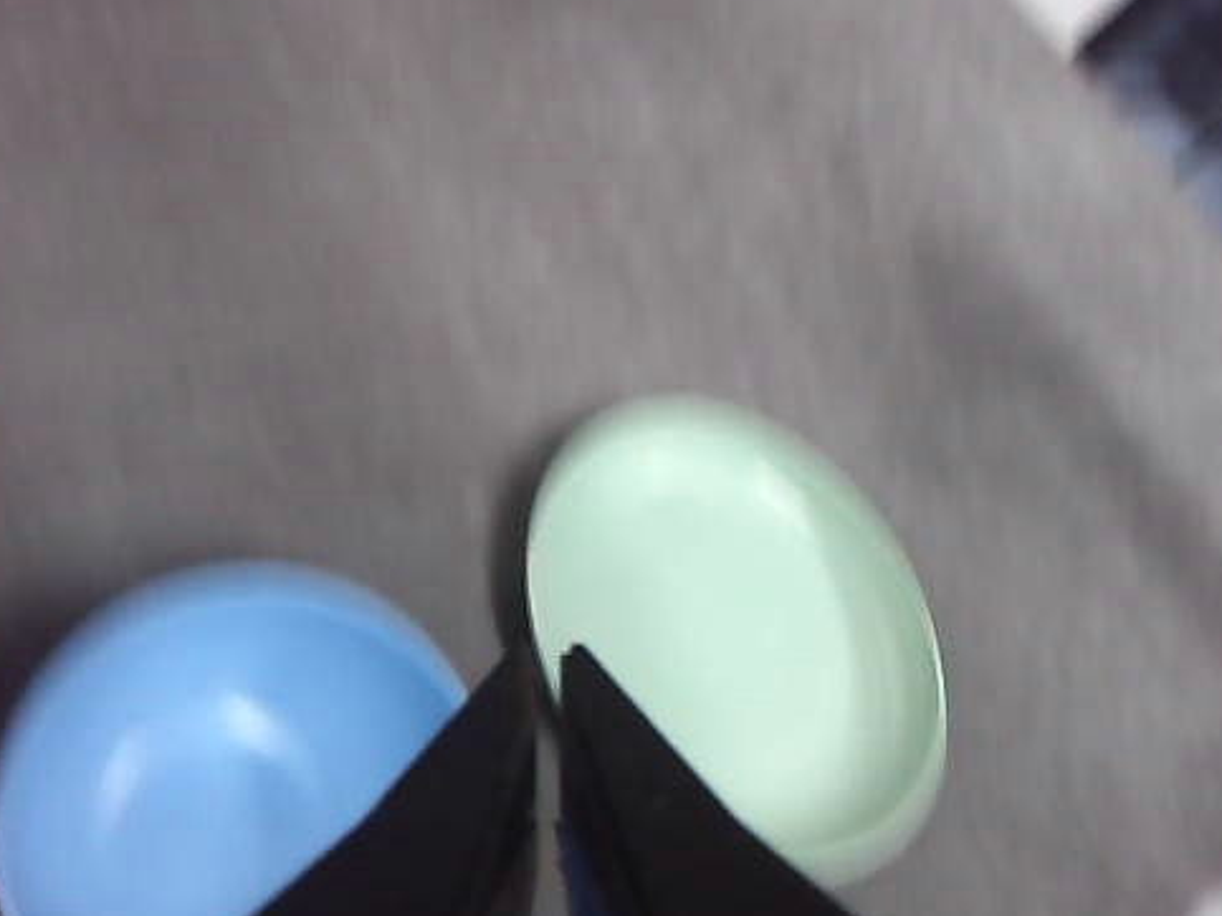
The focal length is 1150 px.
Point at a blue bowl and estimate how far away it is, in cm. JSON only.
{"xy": [236, 709], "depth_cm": 37.3}
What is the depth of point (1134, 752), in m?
0.57
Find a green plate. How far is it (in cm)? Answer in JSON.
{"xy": [702, 550], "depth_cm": 50.7}
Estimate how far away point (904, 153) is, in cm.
78.5
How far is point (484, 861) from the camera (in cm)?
8.4
